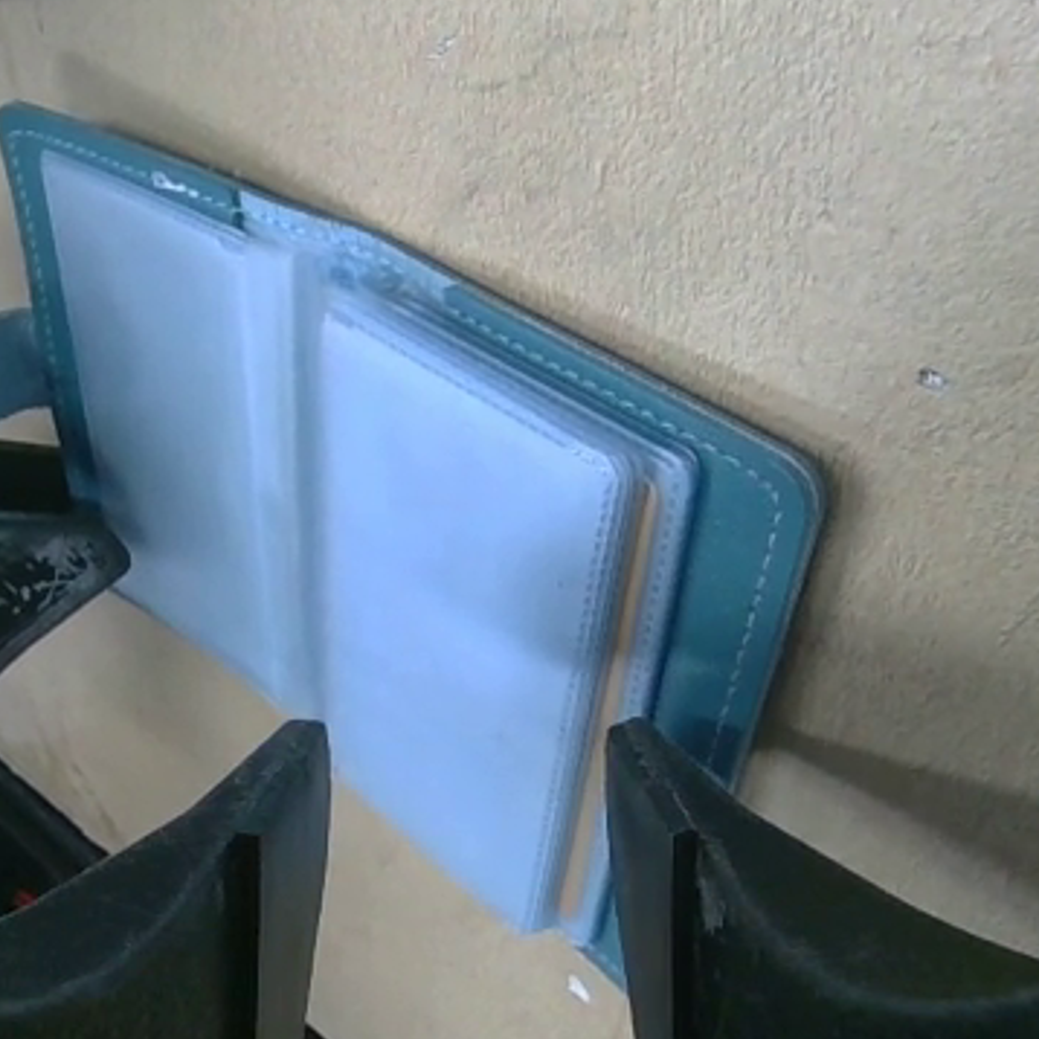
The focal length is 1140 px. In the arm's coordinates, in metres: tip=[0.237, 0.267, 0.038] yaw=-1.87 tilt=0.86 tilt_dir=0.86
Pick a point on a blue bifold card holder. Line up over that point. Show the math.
Blue bifold card holder: pixel (471, 544)
Spot straight below the gripper: (542, 693)
Gap right in the picture ≈ -0.013 m
Gap up in the picture ≈ 0.018 m
Picture right, in the arm's axes = (cos(yaw), sin(yaw)) = (cos(-1.87), sin(-1.87)) = (-0.295, -0.956)
Picture up, in the arm's axes = (-sin(yaw), cos(yaw)) = (0.956, -0.295)
Move = gap right × picture right + gap up × picture up = -0.013 × (-0.295, -0.956) + 0.018 × (0.956, -0.295) = (0.021, 0.007) m
Target = tip + move = (0.237, 0.267) + (0.021, 0.007) = (0.258, 0.274) m
Distance to move = √(0.021² + 0.007²) = 0.022 m
Already lined up (within 0.02 m)? 0.022 ≥ 0.02, so no
